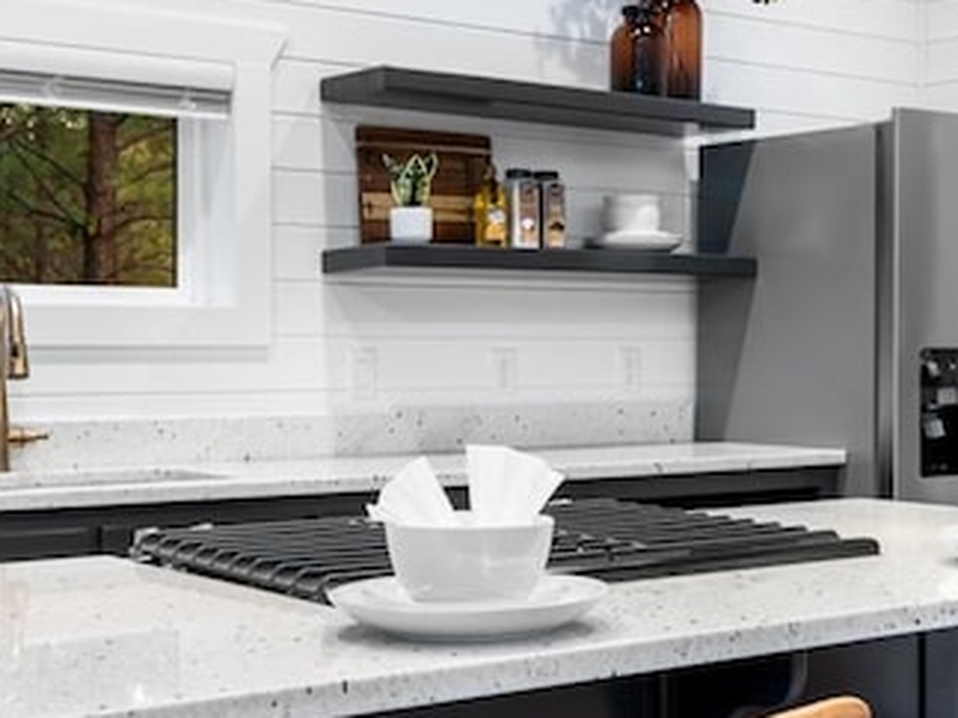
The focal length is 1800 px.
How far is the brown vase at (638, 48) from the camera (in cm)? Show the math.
Edge pixels: (641, 1), (639, 94)
True size ≈ 24.1 cm
Apparent size = √((641 − 639)² + (94 − 1)²) = 93 px
Depth = focal length × true size / apparent size = 1800 × 24.1 / 93 = 466.5 cm
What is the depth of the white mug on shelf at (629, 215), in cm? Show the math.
Edge pixels: (604, 213), (661, 213)
True size ≈ 14.8 cm
Apparent size = 661 − 604 = 57 px
Depth = focal length × true size / apparent size = 1800 × 14.8 / 57 = 467.4 cm
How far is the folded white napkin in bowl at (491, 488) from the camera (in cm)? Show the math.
Edge pixels: (383, 486), (560, 485)
True size ≈ 16.0 cm
Apparent size = √((560 − 383)² + (486 − 485)²) = 177 px
Depth = focal length × true size / apparent size = 1800 × 16.0 / 177 = 162.7 cm
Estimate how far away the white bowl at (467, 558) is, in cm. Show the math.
Edge pixels: (387, 552), (551, 549)
True size ≈ 14.4 cm
Apparent size = √((551 − 387)² + (552 − 549)²) = 164 px
Depth = focal length × true size / apparent size = 1800 × 14.4 / 164 = 158.0 cm
